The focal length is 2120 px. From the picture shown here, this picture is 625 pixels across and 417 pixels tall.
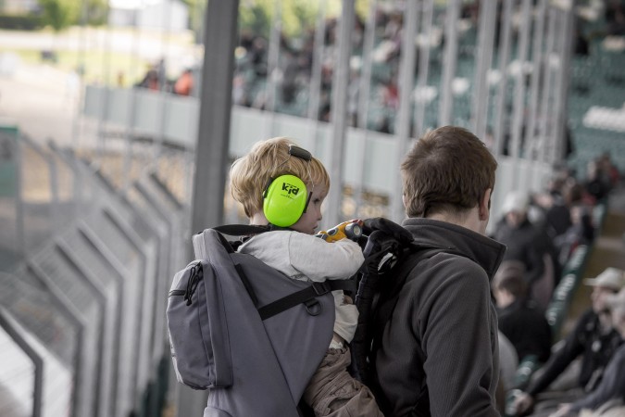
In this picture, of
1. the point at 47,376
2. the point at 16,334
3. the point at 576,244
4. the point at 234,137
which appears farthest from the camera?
the point at 234,137

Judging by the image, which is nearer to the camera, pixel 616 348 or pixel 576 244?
pixel 616 348

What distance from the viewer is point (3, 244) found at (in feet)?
50.8

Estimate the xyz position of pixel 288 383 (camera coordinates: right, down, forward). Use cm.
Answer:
(-4, 30, 367)

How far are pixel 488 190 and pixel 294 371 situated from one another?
1.69ft

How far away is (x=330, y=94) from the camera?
1313 inches

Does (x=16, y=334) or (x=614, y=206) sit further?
(x=614, y=206)

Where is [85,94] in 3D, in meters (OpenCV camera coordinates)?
(-3.54, -1.78, 33.06)

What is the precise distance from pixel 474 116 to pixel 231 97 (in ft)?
41.1

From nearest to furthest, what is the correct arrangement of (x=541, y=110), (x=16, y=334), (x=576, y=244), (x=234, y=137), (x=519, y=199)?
(x=16, y=334)
(x=519, y=199)
(x=576, y=244)
(x=234, y=137)
(x=541, y=110)

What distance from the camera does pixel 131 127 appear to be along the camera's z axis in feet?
82.0

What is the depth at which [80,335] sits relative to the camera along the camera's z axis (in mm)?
8961

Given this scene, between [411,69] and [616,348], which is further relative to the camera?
[411,69]

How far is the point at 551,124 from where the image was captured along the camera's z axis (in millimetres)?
34875

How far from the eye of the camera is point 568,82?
34781 millimetres

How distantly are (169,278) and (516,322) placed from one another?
398 centimetres

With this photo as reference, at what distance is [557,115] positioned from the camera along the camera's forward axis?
33.6 m

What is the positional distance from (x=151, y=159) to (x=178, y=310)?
3167cm

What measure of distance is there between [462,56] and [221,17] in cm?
3213

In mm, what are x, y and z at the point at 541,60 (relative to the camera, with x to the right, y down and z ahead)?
(3687, -2381, 34156)

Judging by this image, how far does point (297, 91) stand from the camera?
3603 centimetres

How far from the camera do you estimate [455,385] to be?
3549 mm

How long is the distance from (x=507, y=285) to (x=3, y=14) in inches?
876
